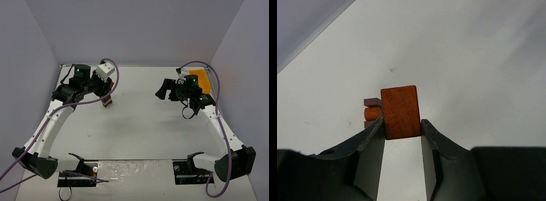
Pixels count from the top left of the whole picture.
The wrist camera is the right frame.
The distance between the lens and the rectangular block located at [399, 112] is 13.8 cm.
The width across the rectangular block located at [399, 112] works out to 3.0 cm.
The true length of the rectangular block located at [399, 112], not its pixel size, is 4.3 cm.
